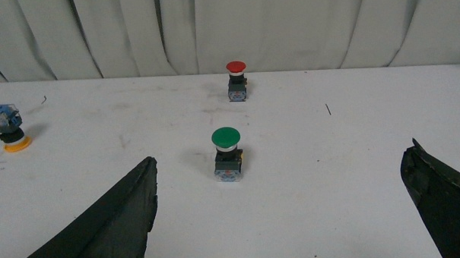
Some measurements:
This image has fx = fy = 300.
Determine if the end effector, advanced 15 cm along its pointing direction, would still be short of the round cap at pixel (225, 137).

yes

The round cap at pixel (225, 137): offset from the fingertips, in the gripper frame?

3.3 cm to the left, 18.6 cm down, 24.0 cm forward

